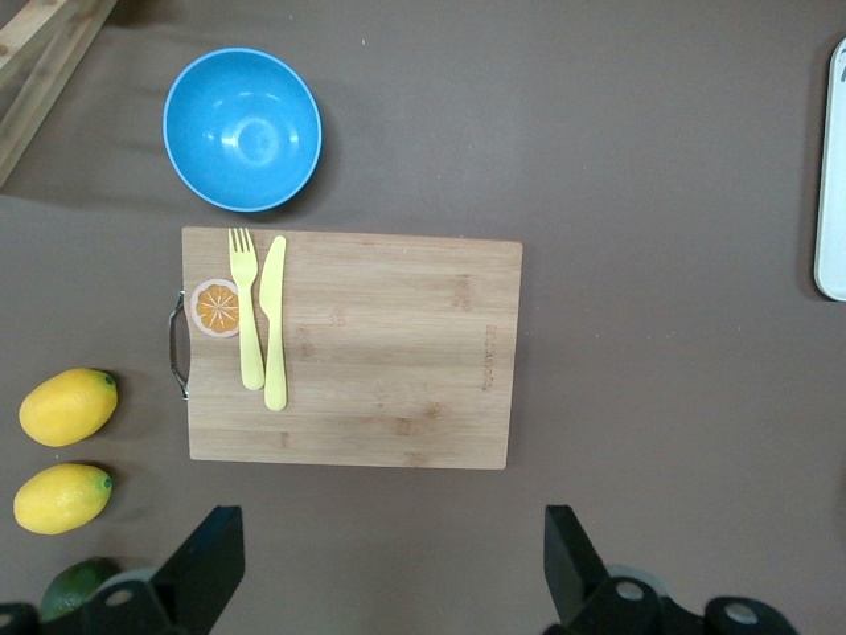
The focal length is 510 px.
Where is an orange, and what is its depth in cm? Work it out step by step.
Location: (216, 296)
Edge pixels: (214, 279), (214, 336)
Size in the image = 336 − 279 = 57 px
Physical size ≈ 5.5 cm
Distance = focal length × physical size / size in the image = 510 × 5.5 / 57 = 49.2 cm
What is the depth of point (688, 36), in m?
0.487
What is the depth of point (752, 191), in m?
0.514
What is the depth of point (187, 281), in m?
0.492
